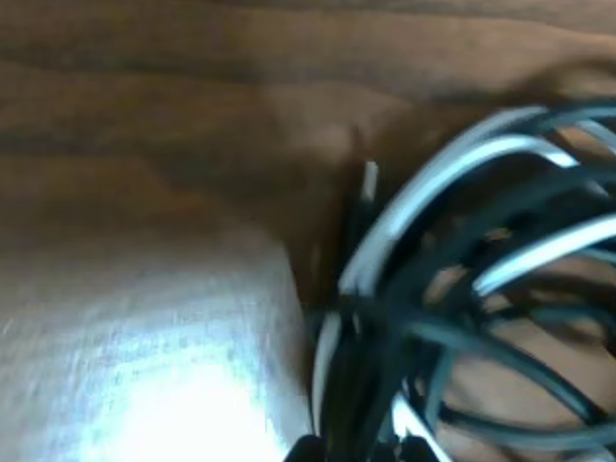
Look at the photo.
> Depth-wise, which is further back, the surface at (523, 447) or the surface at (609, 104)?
surface at (523, 447)
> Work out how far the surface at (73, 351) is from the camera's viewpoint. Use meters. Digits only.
0.125
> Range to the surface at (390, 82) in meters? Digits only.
0.128
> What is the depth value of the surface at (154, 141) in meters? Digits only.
0.121
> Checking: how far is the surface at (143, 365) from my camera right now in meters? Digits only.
0.129
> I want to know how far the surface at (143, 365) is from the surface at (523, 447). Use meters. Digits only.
0.094
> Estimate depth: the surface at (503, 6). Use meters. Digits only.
0.131
